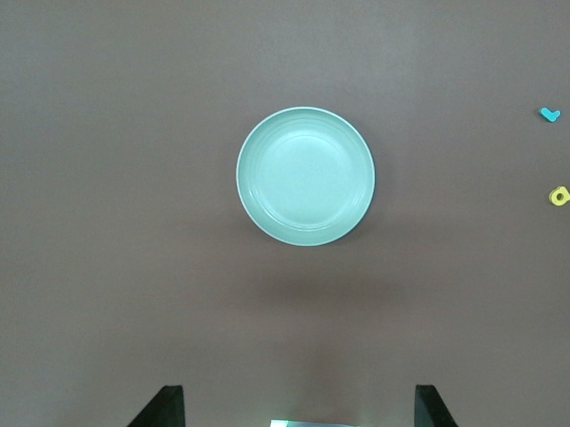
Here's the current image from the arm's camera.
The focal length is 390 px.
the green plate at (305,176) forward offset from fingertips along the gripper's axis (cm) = 42.5
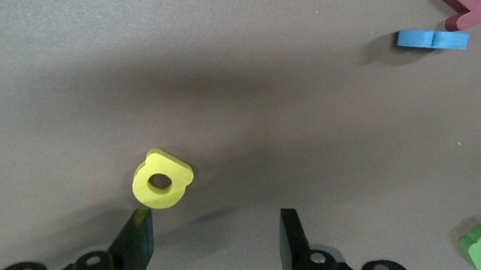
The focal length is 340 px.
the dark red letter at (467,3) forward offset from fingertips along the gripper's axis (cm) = 2.2
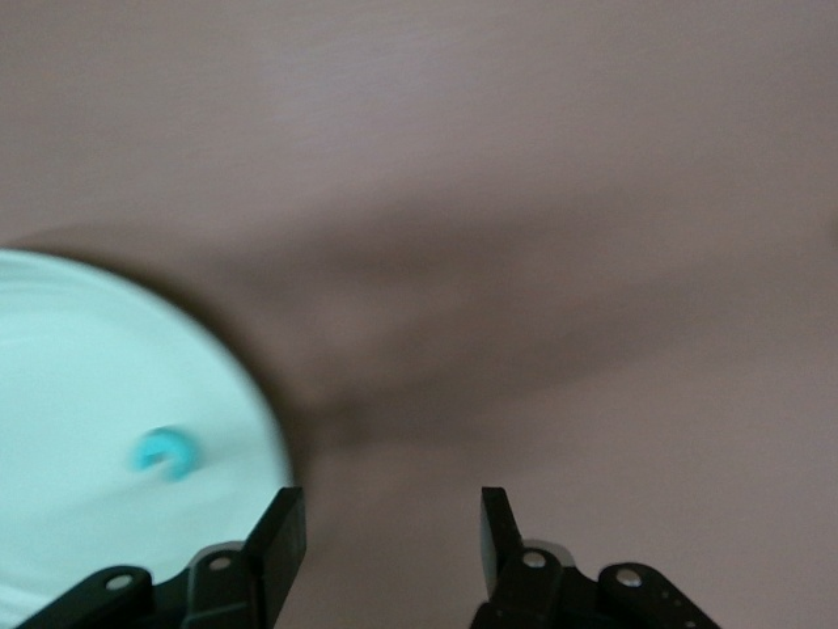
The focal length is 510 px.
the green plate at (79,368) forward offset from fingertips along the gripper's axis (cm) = 4.9
